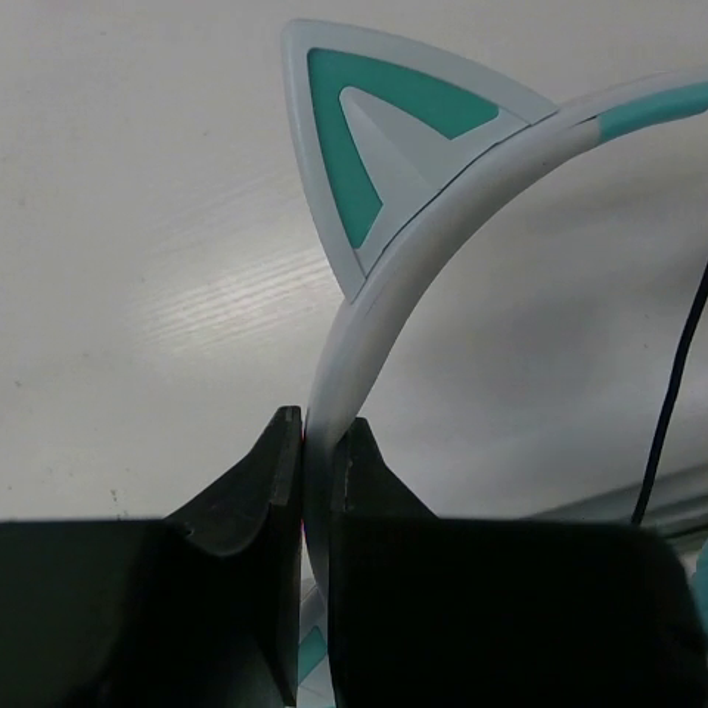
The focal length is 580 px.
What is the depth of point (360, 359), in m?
0.120
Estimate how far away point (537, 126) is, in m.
0.108
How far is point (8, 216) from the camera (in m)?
0.341
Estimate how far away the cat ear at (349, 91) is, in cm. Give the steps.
True size ≈ 4.1 cm
Opposite edges: (289, 26), (440, 189)
Size in pixels = √((440 − 289)² + (189 − 26)²) = 222 px
Depth = focal length × true size / size in pixels = 580 × 4.1 / 222 = 10.7 cm
